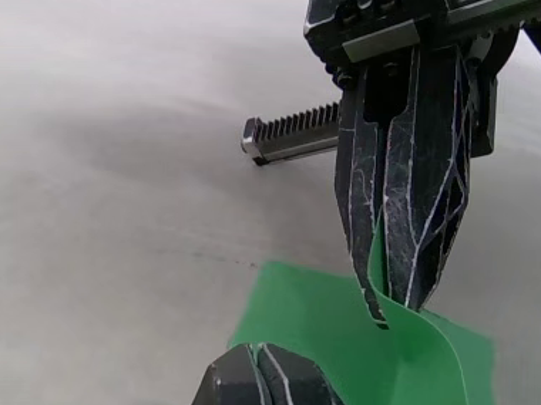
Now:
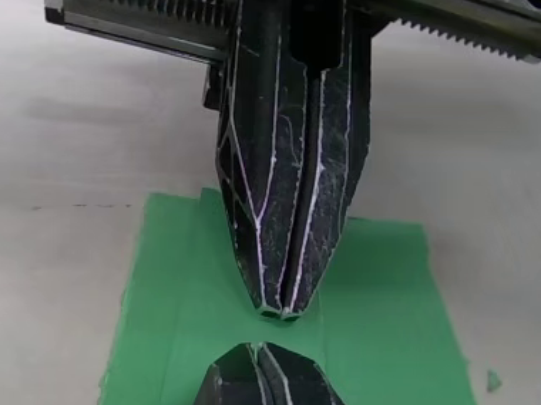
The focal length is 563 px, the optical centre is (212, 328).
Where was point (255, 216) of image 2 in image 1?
moved
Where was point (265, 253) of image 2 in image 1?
moved
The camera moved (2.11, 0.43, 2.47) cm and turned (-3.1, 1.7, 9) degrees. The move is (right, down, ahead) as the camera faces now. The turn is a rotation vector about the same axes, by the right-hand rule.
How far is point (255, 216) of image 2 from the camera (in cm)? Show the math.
In image 1: it moved, so can't triangulate
Estimated depth ≈ 10.7 cm
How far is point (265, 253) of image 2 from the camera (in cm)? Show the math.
In image 1: it moved, so can't triangulate
Estimated depth ≈ 10.7 cm
